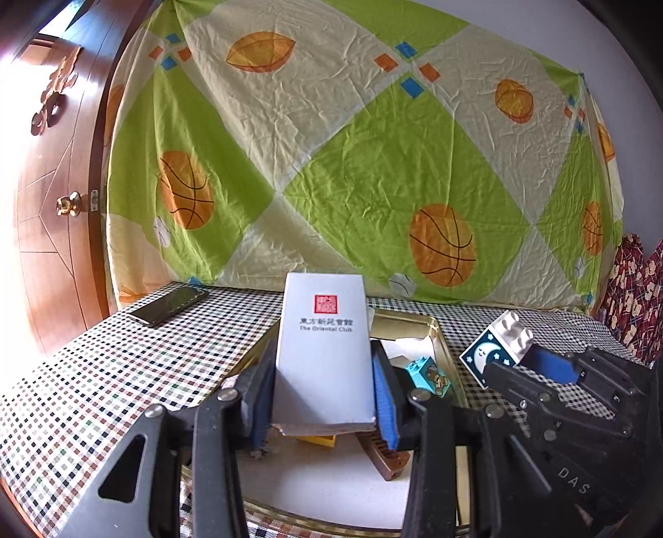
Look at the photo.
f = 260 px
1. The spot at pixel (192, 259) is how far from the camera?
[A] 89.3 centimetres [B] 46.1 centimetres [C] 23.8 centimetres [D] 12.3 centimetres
[B] 46.1 centimetres
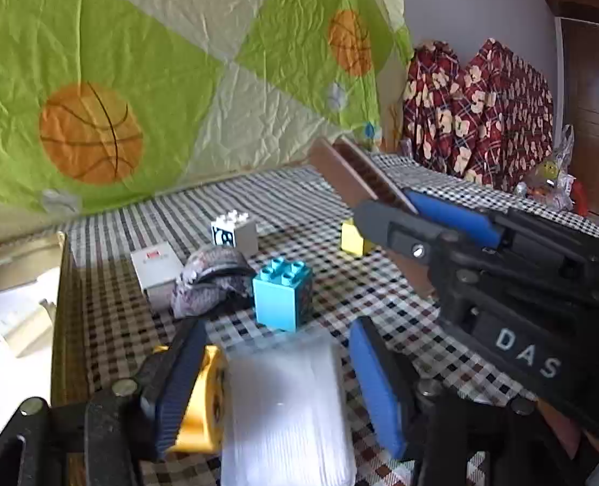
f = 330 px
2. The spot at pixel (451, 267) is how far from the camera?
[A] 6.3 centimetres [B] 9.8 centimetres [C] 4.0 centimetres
[B] 9.8 centimetres
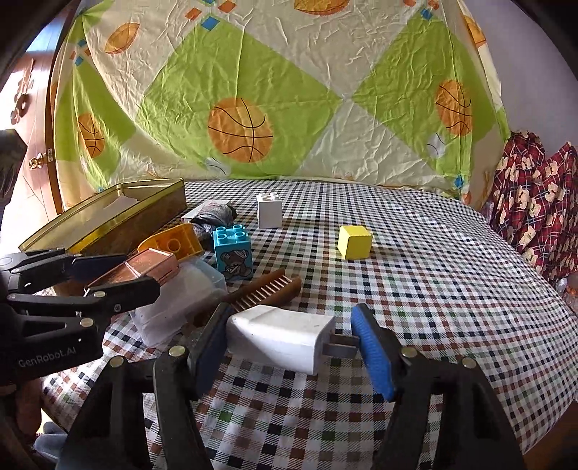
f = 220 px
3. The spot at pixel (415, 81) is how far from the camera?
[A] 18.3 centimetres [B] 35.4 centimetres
[B] 35.4 centimetres
